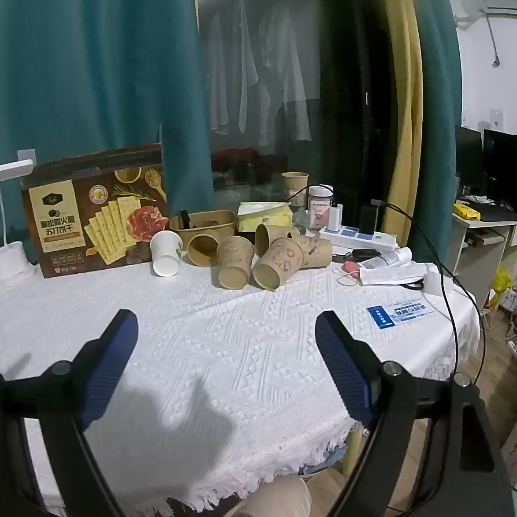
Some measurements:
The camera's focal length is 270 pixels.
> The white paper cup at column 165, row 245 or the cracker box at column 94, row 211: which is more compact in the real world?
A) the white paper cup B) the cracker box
A)
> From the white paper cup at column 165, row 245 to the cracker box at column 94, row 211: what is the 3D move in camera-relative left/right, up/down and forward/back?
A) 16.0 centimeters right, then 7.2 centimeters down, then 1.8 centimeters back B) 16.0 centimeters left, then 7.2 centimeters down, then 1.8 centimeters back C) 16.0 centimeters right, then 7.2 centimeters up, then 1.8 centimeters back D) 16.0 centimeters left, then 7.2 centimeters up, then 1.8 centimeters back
D)
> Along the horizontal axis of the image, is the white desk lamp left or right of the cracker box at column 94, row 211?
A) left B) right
A)
